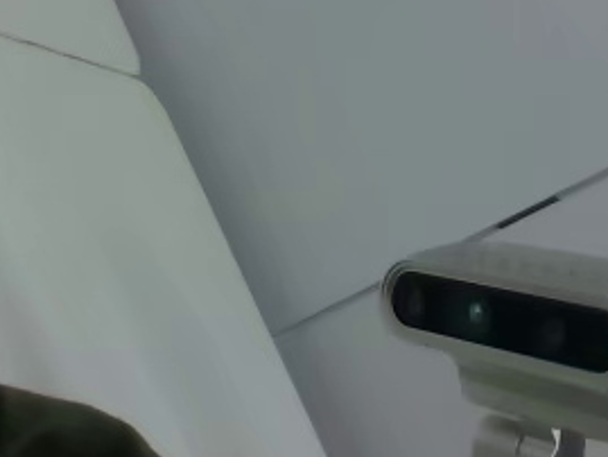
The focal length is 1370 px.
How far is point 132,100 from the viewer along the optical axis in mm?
900

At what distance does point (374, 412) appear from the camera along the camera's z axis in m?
0.934

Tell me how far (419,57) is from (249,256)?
17.8 centimetres

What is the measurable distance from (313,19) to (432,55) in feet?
0.286

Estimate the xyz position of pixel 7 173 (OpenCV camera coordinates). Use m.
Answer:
(-0.148, -0.028, 0.677)

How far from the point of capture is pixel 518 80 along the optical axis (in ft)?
2.963

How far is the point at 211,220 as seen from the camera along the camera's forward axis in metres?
0.929

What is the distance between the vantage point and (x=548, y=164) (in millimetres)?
898

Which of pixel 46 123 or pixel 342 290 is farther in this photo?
pixel 342 290

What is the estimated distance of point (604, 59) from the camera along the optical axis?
34.92 inches

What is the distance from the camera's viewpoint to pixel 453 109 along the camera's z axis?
0.916m

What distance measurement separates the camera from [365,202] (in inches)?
36.79

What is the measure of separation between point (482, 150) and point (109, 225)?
0.891 feet

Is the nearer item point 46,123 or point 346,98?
point 46,123

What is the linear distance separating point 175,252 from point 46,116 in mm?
131

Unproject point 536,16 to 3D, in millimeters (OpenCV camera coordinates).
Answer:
(147, -136, 899)

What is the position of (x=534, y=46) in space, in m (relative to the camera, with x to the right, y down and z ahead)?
(0.146, -0.117, 0.900)

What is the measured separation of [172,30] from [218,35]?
1.37 inches

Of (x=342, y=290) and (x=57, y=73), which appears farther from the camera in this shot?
(x=342, y=290)

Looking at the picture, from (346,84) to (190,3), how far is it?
13.1 cm

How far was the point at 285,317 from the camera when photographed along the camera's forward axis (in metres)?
0.951
